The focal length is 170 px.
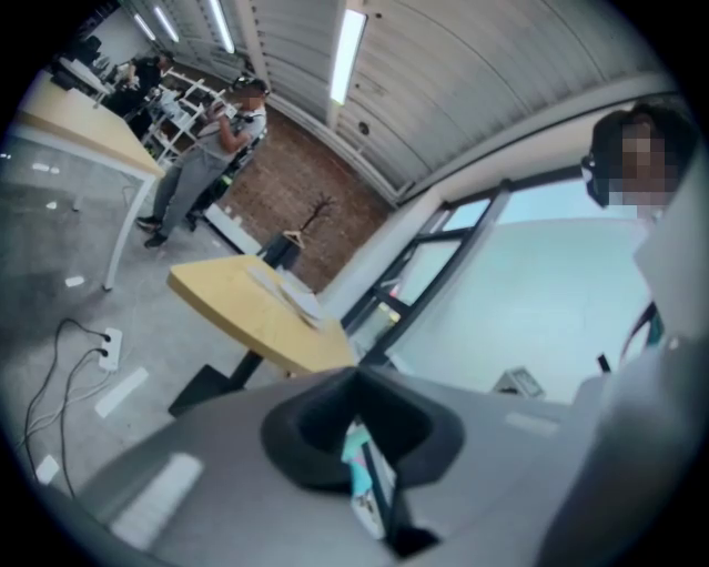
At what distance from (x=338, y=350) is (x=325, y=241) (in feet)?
8.431

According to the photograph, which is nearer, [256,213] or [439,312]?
[439,312]

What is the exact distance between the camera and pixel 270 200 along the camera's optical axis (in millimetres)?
2643

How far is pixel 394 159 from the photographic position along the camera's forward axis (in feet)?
7.873

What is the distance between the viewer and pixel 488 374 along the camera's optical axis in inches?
22.65

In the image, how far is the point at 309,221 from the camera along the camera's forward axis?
2571 mm

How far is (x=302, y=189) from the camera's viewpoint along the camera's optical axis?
8.930ft

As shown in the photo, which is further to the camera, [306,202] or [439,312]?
[306,202]

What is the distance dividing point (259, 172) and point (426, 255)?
3.184 m

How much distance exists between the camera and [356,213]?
2.967 metres

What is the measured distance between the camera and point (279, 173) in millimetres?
2586

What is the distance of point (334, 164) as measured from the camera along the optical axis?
2.748m

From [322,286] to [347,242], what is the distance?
0.944 metres

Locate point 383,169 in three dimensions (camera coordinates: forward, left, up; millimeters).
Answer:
(2824, -552, 2202)

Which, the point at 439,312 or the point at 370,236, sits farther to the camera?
the point at 370,236

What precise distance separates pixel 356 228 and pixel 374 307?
168.1cm

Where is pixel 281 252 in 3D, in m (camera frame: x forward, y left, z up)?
(2.564, 1.190, 0.508)

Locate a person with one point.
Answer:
(210, 144)
